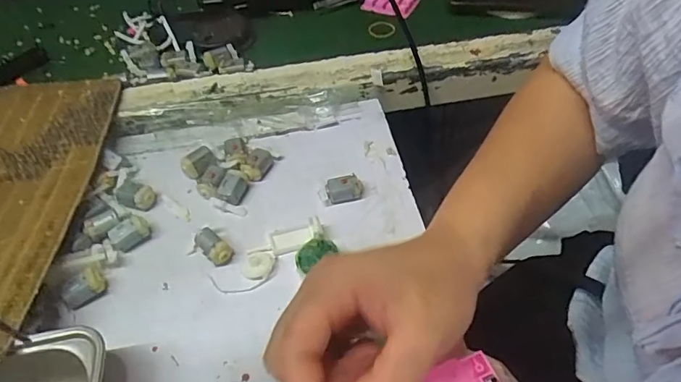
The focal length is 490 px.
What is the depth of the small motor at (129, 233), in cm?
38.1
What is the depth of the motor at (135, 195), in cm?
40.7
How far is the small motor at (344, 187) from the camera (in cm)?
40.2
